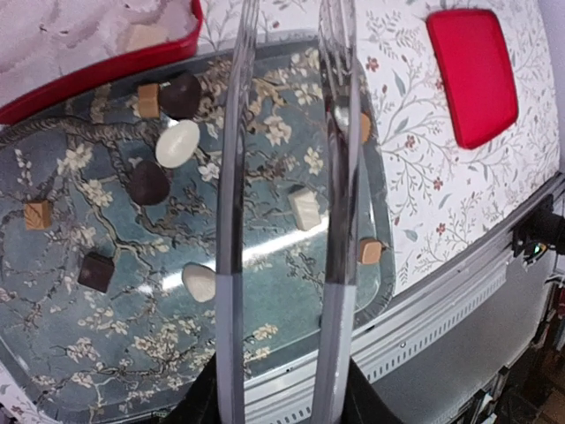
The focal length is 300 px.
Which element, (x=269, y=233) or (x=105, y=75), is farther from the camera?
(x=269, y=233)

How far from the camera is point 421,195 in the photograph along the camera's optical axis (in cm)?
33.4

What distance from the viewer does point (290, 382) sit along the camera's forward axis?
331 mm

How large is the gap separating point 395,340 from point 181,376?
286mm

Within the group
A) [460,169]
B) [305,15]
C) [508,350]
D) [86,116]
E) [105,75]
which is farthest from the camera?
[508,350]

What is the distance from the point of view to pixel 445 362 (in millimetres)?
454

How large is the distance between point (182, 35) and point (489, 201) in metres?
0.463

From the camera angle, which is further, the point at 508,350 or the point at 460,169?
the point at 508,350

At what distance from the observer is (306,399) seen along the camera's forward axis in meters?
0.348

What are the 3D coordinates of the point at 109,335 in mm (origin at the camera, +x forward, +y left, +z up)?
(238, 163, -121)

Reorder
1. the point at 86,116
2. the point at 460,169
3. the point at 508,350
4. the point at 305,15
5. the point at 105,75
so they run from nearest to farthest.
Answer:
1. the point at 105,75
2. the point at 86,116
3. the point at 305,15
4. the point at 460,169
5. the point at 508,350

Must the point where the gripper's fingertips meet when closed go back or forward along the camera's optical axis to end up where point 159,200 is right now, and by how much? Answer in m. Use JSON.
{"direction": "forward", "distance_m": 0.120}

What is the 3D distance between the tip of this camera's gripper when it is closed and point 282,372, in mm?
271

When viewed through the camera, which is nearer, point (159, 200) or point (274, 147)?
point (159, 200)

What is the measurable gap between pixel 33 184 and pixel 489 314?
0.722m

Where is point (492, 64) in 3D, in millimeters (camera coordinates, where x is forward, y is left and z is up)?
(336, -316, 214)

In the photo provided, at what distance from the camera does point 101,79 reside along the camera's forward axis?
0.176 m

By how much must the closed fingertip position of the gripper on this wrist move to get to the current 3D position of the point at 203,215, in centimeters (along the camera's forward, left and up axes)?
(15.2, 6.4, 4.6)

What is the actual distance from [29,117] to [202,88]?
0.144 m

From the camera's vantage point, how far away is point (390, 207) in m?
0.320

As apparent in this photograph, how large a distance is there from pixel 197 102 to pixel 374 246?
8.80 inches

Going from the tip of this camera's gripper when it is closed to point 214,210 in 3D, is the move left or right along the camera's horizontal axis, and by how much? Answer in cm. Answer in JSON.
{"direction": "left", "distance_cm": 5.5}

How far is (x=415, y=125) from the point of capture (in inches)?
12.17

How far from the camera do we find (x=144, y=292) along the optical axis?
242 mm

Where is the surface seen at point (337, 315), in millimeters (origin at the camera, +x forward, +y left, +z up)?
(61, -12, -23)

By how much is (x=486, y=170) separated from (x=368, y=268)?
24.8 cm

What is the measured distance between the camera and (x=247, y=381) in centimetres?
30.9
